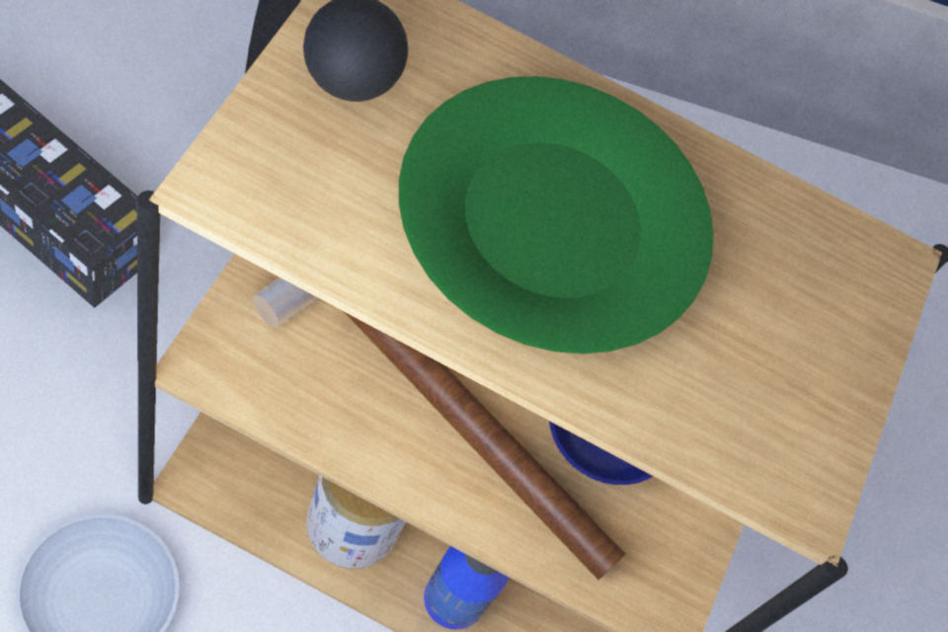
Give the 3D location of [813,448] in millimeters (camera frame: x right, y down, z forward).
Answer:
(178, 70, 710)

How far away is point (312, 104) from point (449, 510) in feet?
0.944

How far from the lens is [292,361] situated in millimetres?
907

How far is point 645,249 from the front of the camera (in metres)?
0.741

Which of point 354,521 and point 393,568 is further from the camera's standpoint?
point 393,568

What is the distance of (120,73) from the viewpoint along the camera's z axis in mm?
1252

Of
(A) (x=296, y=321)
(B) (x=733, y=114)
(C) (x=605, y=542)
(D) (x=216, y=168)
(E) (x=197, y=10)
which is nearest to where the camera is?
(D) (x=216, y=168)

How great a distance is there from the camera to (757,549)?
3.815 ft

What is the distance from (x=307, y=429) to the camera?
0.887m

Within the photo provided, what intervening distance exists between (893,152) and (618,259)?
3.048ft

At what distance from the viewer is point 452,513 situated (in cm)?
88.1

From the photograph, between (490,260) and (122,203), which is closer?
(490,260)

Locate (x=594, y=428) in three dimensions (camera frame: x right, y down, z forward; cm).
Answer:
(6.1, 5.7, 68.9)

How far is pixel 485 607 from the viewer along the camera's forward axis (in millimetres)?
1026

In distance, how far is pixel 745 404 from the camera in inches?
28.12

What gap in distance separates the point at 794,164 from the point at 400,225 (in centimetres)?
75.6

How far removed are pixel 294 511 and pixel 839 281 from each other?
1.653 ft
